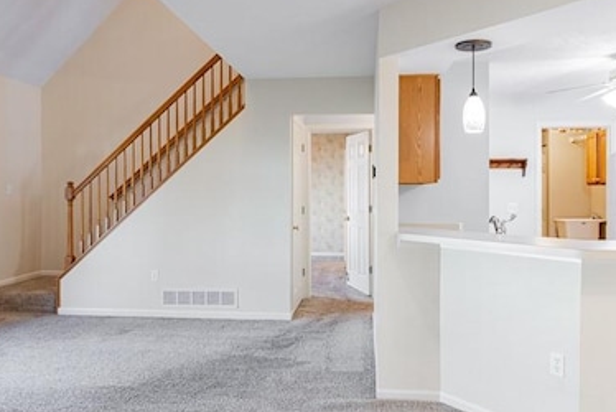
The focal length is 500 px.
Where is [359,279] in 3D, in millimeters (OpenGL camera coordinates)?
(689, -963, -6542)

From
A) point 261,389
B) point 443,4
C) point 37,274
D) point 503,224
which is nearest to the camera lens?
point 443,4

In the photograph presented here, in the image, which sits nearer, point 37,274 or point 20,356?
point 20,356

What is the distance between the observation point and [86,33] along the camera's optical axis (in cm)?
635

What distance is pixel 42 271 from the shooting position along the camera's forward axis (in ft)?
21.5

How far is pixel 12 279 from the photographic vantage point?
19.8 feet

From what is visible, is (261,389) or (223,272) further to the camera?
(223,272)

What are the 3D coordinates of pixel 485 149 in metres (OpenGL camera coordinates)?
(1.41, 0.45, -3.90)

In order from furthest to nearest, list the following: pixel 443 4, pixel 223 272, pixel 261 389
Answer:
pixel 223 272 → pixel 261 389 → pixel 443 4

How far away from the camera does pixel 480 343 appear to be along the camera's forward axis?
2.84m

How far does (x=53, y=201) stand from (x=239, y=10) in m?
4.67

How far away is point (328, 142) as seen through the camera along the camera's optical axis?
9701mm

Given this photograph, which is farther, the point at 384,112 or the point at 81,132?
the point at 81,132

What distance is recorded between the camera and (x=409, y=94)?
351cm

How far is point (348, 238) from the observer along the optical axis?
7.10 meters

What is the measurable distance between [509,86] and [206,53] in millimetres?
3800

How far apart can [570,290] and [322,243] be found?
734cm

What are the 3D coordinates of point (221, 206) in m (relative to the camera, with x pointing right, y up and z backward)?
(-0.89, -0.01, -5.19)

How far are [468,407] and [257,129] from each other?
3319mm

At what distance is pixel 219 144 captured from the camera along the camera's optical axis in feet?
17.0

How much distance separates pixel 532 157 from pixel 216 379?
4.19 metres

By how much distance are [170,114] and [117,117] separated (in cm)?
93

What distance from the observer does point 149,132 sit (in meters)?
6.08
